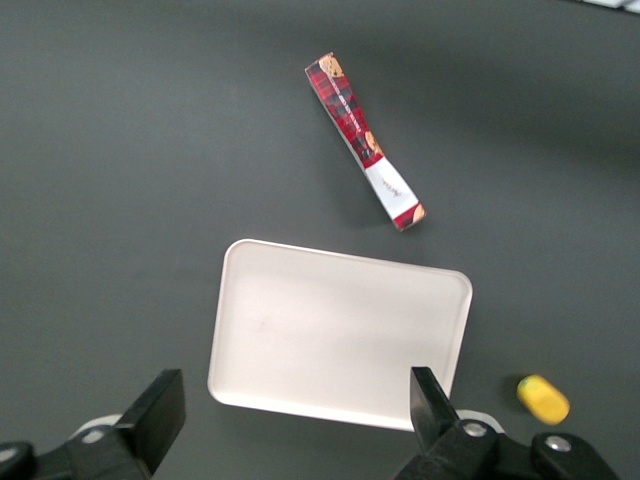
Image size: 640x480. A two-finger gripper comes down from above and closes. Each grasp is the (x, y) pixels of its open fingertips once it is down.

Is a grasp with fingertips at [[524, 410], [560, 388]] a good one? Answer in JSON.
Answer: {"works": true}

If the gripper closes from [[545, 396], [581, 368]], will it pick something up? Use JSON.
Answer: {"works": false, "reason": "finger_hits_object"}

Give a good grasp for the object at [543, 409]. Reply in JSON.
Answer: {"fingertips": [[524, 414], [556, 382]]}

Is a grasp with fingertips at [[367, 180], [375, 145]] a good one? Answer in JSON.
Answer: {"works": false, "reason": "too_narrow"}

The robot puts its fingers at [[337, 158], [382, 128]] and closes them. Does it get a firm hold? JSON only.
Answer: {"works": true}

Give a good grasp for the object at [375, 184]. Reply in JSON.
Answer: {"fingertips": [[345, 158], [379, 137]]}

